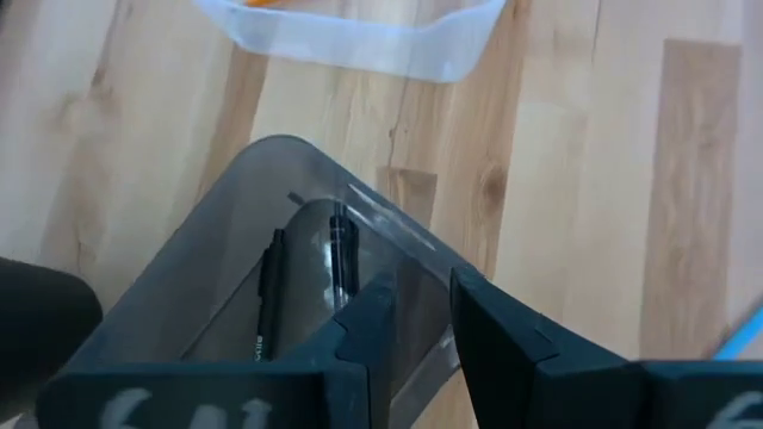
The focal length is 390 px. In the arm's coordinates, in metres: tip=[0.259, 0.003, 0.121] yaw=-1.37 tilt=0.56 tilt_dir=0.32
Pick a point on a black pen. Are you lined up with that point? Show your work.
Black pen: at (271, 268)
Going straight down, the gripper lands at: (418, 295)
Offset right in the picture ≈ -0.093 m
Offset up in the picture ≈ 0.017 m
Picture right, in the arm's axes = (cos(yaw), sin(yaw)) = (cos(-1.37), sin(-1.37)) = (0.199, -0.980)
Picture up, in the arm's axes = (-sin(yaw), cos(yaw)) = (0.980, 0.199)
Move = offset right * picture right + offset up * picture up = -0.093 * (0.199, -0.980) + 0.017 * (0.980, 0.199) = (-0.002, 0.095) m
Goal = tip + move = (0.259, 0.003) + (-0.002, 0.095) = (0.257, 0.098) m
Length of the move = sqrt((-0.002)^2 + 0.095^2) = 0.095 m
Lined up (within 0.02 m)? 0.095 >= 0.02, so no
